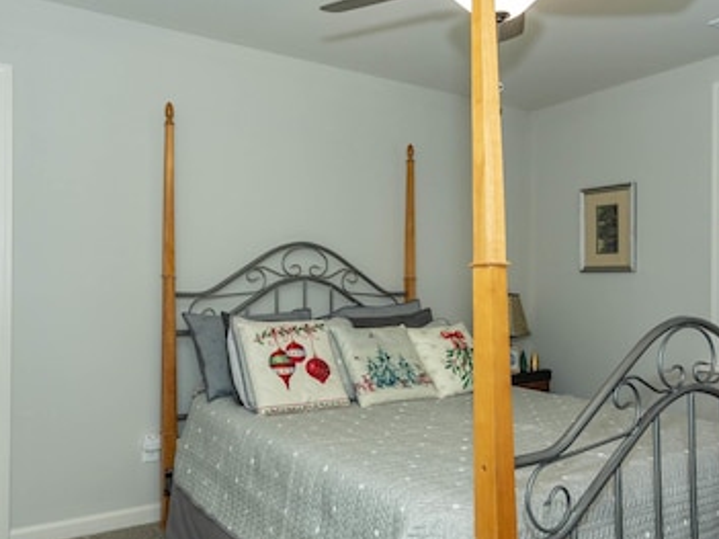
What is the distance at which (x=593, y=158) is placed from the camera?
4215mm

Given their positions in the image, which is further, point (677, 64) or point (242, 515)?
point (677, 64)

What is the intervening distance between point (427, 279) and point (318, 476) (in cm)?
231

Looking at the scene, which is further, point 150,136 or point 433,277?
point 433,277

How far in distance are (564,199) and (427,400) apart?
213cm

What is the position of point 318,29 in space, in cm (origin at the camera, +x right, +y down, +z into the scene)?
(-20, -118, 328)

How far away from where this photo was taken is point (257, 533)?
2.23m

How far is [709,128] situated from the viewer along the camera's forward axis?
3.57m

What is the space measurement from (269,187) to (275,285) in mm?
540

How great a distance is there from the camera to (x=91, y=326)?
3093 mm

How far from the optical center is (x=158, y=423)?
10.6 ft

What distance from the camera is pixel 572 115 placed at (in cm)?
436

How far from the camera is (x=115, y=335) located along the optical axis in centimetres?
315

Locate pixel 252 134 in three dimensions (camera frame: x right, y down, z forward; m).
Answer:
(-0.57, -0.72, 3.57)

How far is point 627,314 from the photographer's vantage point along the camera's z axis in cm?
398

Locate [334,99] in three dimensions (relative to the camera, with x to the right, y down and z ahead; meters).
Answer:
(-0.14, -0.98, 3.84)

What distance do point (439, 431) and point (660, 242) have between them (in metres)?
2.22

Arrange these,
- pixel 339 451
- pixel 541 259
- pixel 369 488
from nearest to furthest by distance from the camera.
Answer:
pixel 369 488 < pixel 339 451 < pixel 541 259

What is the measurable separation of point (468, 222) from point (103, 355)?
238 cm

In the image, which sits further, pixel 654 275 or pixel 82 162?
pixel 654 275

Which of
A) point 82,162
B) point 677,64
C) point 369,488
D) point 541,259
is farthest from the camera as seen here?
point 541,259

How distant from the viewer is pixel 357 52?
3575mm

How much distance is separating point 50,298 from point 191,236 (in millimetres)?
716
